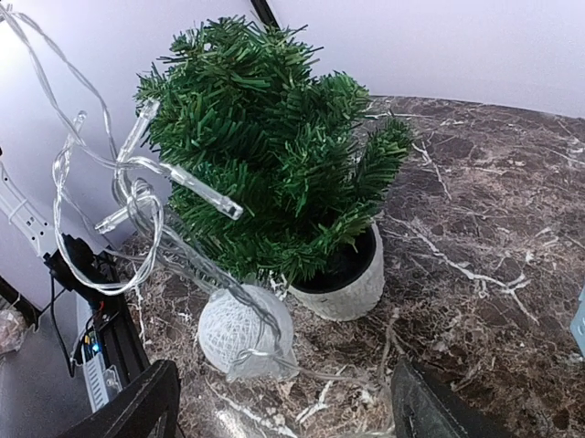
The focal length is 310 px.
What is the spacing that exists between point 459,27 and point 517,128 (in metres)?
0.221

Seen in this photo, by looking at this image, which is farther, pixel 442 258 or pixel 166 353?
pixel 166 353

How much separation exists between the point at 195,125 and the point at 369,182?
0.124 m

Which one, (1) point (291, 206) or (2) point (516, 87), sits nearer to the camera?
(1) point (291, 206)

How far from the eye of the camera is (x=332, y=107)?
18.1cm

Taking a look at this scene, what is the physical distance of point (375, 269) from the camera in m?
0.274

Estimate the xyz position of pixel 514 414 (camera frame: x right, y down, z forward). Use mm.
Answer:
(182, 154, 167)

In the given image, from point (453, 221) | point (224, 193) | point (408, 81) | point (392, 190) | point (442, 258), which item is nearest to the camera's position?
point (224, 193)

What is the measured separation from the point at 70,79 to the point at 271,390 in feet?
2.417

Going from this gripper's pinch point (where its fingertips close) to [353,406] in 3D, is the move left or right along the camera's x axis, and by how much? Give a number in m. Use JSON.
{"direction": "right", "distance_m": 0.061}

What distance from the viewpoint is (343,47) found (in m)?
0.698

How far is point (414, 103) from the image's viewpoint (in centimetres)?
58.7

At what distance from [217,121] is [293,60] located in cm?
5.7

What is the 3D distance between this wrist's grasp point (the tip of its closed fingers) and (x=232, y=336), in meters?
0.061

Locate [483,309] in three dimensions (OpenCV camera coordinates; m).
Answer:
(0.189, 0.085, 0.247)

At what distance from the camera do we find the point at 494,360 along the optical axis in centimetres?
20.8

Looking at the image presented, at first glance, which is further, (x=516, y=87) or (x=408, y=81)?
(x=408, y=81)

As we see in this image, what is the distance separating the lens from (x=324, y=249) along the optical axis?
0.599 feet

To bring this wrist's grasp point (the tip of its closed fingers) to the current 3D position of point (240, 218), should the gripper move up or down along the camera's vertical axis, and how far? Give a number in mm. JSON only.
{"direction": "up", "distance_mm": 53}

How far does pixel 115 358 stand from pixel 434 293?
450mm

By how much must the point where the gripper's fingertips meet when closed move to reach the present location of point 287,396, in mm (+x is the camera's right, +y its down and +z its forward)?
(3, 121, 179)

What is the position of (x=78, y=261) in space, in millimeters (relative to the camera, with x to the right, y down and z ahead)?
(-364, 74, 470)

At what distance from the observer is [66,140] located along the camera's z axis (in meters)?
0.589

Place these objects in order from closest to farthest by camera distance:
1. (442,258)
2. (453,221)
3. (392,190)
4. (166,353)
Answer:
(442,258), (453,221), (166,353), (392,190)

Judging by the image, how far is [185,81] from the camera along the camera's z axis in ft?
0.566

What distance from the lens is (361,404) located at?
23.7cm

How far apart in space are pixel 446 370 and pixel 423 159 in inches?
12.76
